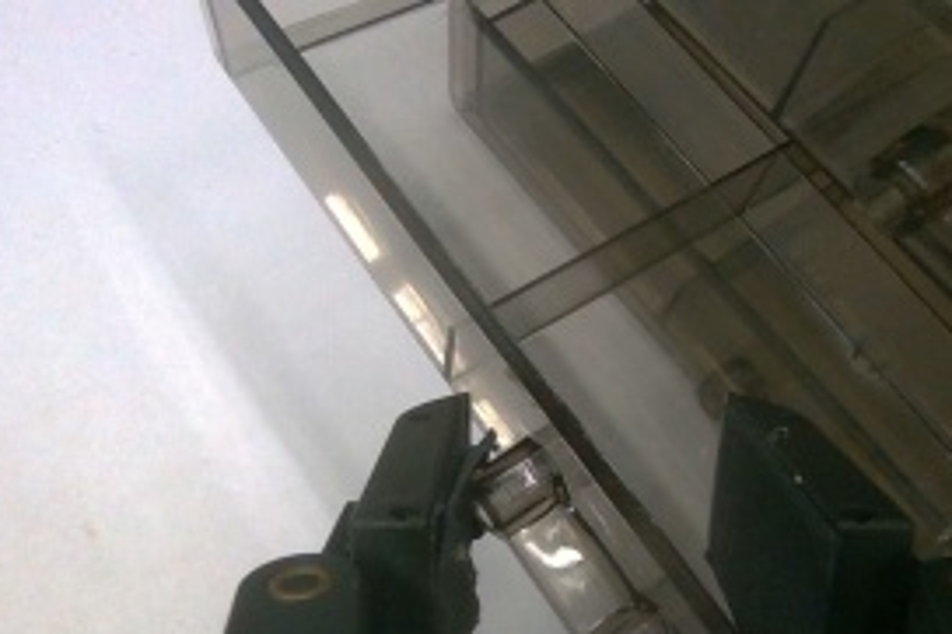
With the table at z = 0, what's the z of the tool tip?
5.3 centimeters.
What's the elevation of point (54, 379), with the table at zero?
0.0 centimeters.
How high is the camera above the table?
16.0 centimeters.
